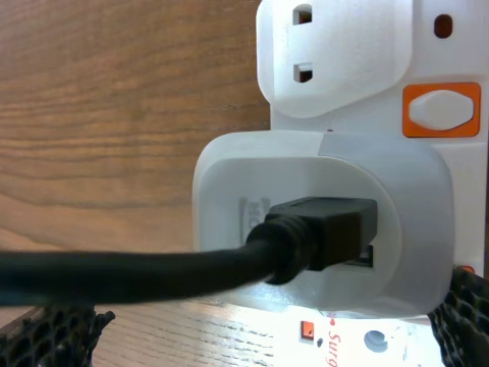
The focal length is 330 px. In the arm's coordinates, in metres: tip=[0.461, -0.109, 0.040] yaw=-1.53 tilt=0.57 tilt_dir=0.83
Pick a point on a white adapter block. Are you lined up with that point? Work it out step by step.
White adapter block: pixel (264, 168)
Where the gripper would land: (246, 303)
Error right in the picture ≈ 0.008 m
Error up in the picture ≈ 0.039 m
Picture right, in the arm's axes = (cos(yaw), sin(yaw)) = (cos(-1.53), sin(-1.53)) = (0.041, -0.999)
Picture up, in the arm's axes = (-sin(yaw), cos(yaw)) = (0.999, 0.041)
Move = error right * picture right + error up * picture up = 0.008 * (0.041, -0.999) + 0.039 * (0.999, 0.041) = (0.039, -0.006) m
Goal = tip + move = (0.461, -0.109) + (0.039, -0.006) = (0.500, -0.115) m
Length of the move = sqrt(0.039^2 + (-0.006)^2) = 0.039 m
Lined up (within 0.02 m)? 0.039 >= 0.02, so no
